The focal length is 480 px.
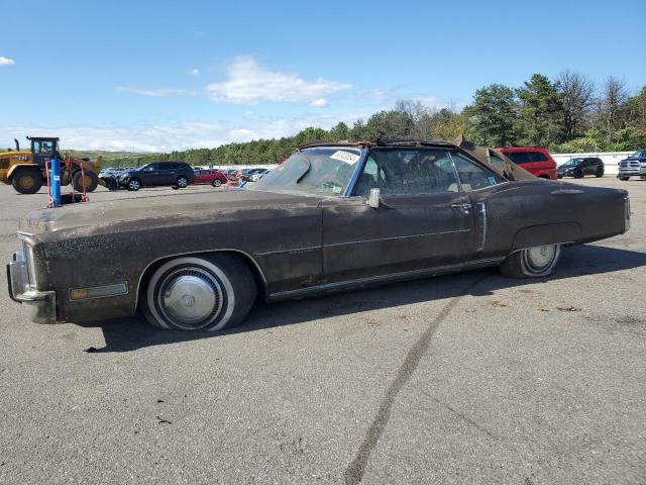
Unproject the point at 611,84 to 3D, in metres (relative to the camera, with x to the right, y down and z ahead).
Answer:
(31.93, -17.50, 52.81)

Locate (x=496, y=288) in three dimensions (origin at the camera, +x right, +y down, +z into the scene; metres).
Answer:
(1.63, 0.43, 4.48)

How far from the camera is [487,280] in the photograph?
475cm

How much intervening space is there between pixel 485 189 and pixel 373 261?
143 centimetres

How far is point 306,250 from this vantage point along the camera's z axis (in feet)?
11.6

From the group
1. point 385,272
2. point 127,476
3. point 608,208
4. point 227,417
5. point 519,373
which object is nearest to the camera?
point 127,476

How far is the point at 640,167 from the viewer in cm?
2352

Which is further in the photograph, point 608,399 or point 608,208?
point 608,208

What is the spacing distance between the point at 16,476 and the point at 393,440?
5.14 ft

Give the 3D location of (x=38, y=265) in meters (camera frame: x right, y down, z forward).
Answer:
(-1.74, 0.14, 2.92)

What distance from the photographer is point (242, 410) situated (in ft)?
7.88

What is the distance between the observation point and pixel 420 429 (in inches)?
87.0

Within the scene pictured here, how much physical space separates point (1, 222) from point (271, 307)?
915cm

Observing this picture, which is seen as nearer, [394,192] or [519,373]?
[519,373]

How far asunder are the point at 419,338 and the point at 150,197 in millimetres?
2443

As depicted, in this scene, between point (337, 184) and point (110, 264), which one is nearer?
point (110, 264)

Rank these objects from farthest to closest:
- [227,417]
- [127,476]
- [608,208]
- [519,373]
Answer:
[608,208], [519,373], [227,417], [127,476]

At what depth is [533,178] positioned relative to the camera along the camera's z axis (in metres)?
4.89

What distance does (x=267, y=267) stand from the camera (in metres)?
3.45

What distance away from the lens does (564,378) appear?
8.82 ft

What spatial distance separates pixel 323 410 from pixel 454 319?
1.63 m

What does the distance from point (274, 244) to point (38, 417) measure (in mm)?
1731

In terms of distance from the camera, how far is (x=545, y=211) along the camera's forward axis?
457 cm
